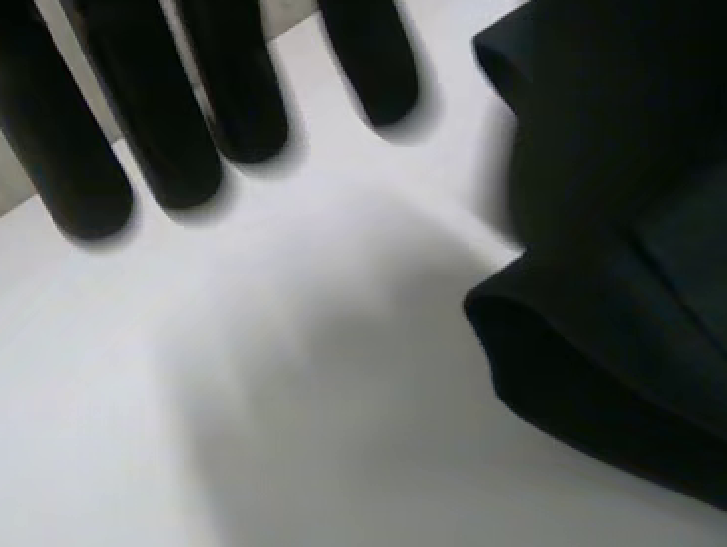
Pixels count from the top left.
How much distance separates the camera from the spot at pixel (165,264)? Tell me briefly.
The range from the camera to the spot at pixel (165,264) is 36.4 centimetres.

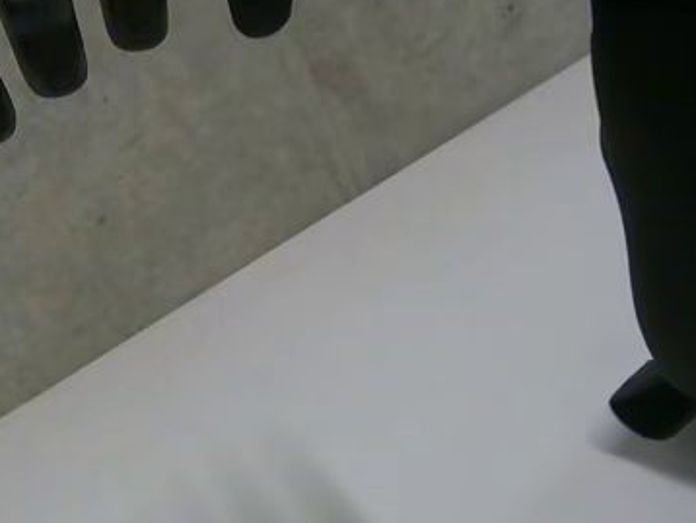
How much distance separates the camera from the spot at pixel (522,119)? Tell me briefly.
The range from the camera to the spot at pixel (522,119) is 70.9 centimetres.

